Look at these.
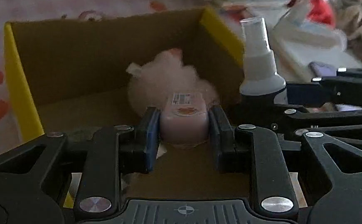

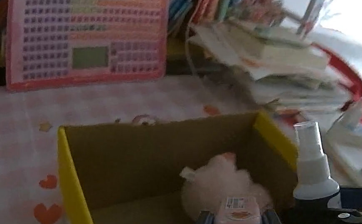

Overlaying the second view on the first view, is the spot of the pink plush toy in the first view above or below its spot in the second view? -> Above
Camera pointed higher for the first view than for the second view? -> No
